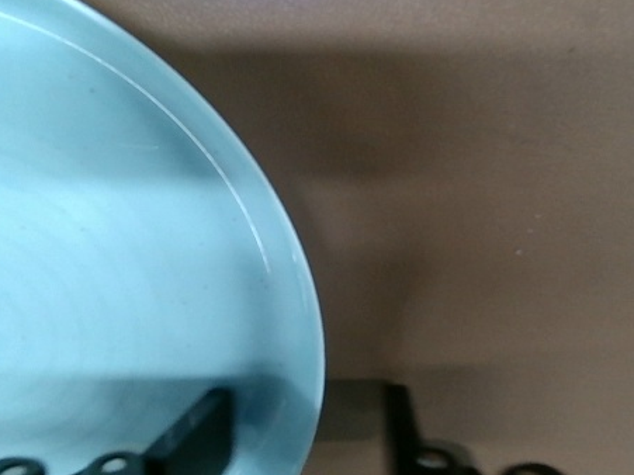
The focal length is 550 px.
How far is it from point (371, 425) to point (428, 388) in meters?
0.02

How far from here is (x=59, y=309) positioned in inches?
5.43

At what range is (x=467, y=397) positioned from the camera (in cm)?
15.7

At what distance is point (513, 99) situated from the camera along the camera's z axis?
125mm

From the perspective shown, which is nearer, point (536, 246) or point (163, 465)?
point (163, 465)

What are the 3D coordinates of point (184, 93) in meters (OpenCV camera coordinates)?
(-0.029, -0.031, 0.119)

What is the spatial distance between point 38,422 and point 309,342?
77 mm

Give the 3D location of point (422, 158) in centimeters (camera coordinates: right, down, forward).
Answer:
(2.6, -1.9, 13.1)

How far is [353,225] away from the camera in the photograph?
0.14 m

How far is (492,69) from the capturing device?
12.3cm

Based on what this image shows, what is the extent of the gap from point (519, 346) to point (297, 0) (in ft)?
0.35

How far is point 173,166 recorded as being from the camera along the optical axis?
12.4 centimetres

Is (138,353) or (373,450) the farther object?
(373,450)

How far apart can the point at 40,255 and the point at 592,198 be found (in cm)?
13.7

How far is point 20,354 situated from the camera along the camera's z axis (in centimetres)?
14.2

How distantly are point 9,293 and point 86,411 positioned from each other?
0.04 metres

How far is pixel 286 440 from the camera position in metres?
0.14

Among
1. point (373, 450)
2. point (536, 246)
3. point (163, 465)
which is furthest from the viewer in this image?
point (373, 450)

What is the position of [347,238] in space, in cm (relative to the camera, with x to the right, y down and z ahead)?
(0.8, 0.0, 13.8)

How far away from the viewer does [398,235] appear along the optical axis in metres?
0.14

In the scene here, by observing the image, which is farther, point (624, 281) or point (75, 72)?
point (624, 281)

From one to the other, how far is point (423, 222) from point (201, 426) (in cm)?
7.5

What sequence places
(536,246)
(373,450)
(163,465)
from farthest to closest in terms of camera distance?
(373,450), (536,246), (163,465)
